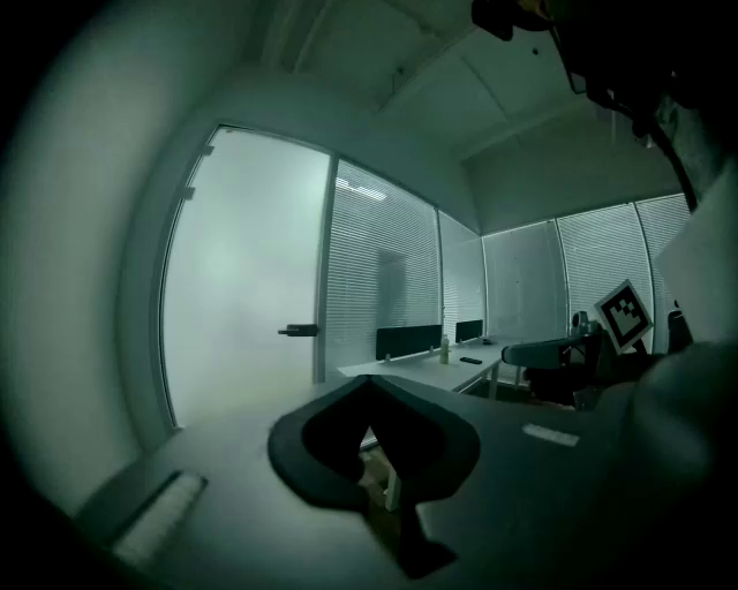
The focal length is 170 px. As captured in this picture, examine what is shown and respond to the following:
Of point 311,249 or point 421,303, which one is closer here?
point 311,249

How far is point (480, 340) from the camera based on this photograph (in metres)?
1.869

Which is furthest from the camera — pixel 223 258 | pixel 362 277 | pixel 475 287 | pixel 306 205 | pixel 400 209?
pixel 475 287

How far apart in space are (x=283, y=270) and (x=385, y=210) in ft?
3.124

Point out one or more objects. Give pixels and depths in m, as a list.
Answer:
- door (243, 278): 0.810 m

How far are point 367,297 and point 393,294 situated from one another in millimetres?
248

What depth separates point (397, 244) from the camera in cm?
141.6

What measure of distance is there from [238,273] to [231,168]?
65.9 centimetres

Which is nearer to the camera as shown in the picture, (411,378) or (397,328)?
(411,378)

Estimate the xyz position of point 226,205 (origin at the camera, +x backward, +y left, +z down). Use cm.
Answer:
(-75.3, 79.8, -47.9)

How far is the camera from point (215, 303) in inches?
28.37

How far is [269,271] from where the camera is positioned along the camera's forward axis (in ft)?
2.899

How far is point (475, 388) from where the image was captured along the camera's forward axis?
2007 millimetres

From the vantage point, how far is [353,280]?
1183mm

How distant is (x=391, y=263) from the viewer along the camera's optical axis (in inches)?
54.04

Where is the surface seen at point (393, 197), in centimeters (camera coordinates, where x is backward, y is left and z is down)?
(-143.3, -21.9, -83.4)

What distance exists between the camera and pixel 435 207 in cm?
175.6

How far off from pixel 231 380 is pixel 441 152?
3.314m
